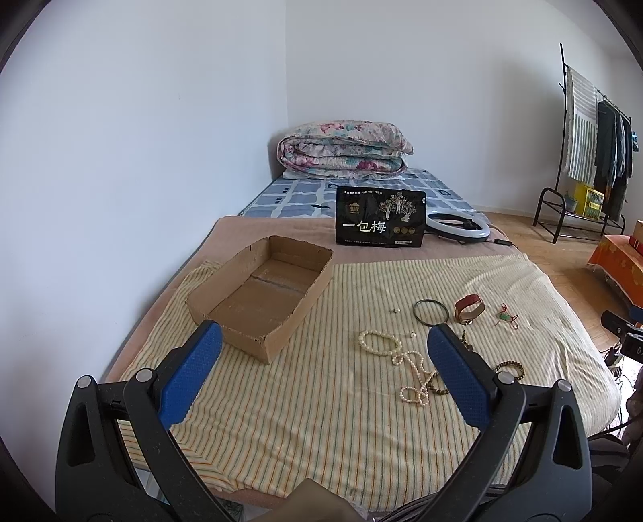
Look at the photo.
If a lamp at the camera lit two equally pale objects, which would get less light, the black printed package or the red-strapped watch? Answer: The black printed package.
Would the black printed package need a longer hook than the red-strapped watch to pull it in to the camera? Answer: Yes.
